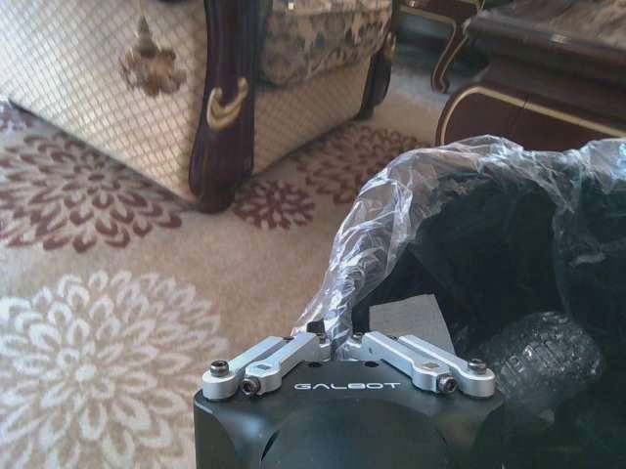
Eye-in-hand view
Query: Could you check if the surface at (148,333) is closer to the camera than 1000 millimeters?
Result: Yep.
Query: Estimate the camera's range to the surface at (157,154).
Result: Approximately 820 millimeters.
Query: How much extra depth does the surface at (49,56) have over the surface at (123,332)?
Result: Approximately 242 millimeters.
